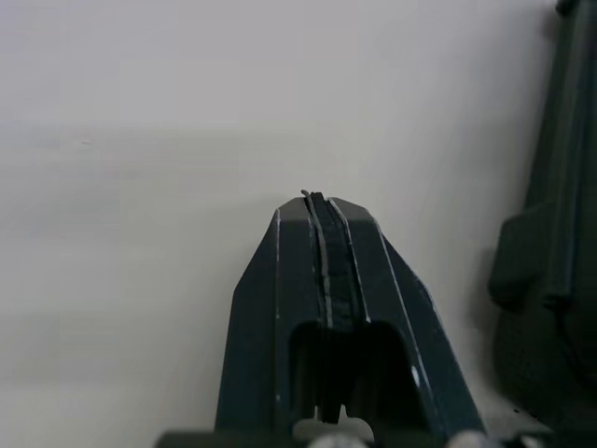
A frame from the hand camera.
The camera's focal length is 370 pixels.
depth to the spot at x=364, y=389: 62 mm
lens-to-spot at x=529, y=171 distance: 107 mm
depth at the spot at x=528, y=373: 77 mm
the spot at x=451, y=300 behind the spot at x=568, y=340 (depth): 23 mm
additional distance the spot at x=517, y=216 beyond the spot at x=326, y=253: 24 mm
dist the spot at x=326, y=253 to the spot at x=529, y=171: 79 mm
